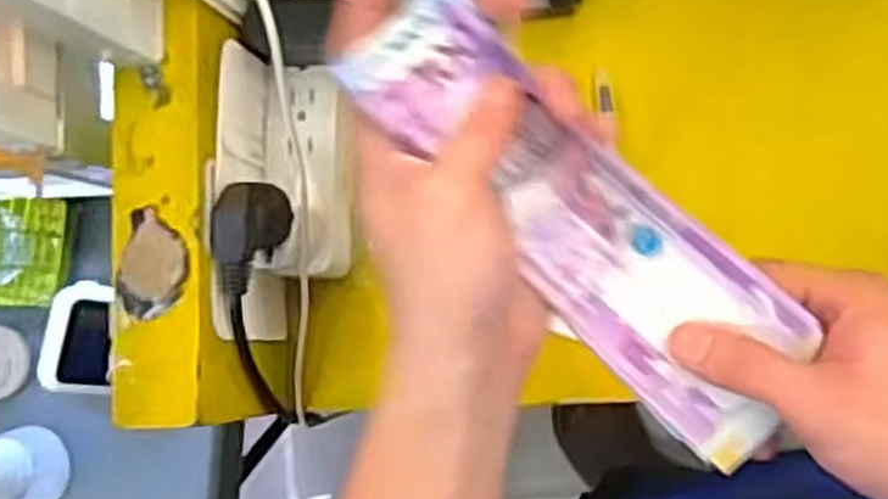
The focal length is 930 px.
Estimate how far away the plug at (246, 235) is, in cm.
48.6
